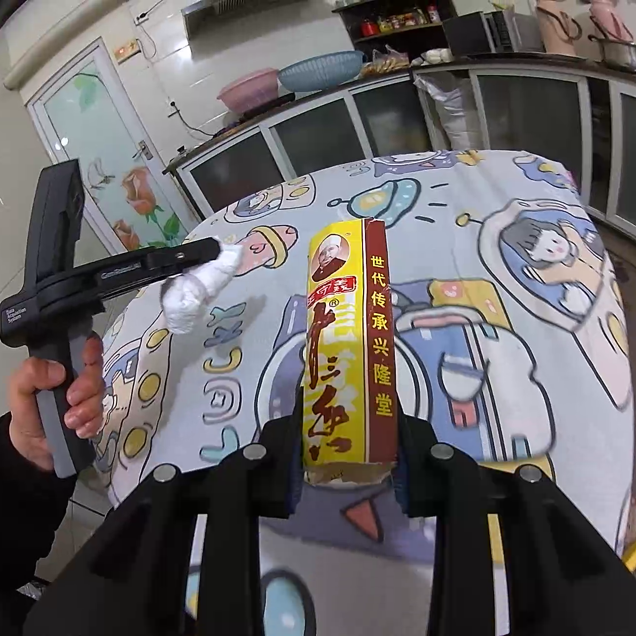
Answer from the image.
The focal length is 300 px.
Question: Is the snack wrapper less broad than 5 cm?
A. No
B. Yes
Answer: B

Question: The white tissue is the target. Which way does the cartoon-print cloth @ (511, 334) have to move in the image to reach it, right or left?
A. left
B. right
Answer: A

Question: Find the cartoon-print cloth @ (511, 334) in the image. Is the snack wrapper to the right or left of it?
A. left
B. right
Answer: A

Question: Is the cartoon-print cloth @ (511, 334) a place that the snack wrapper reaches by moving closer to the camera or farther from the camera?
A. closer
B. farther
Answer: B

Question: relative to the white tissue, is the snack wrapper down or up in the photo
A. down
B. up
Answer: A

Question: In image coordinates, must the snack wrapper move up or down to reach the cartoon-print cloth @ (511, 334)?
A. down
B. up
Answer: B

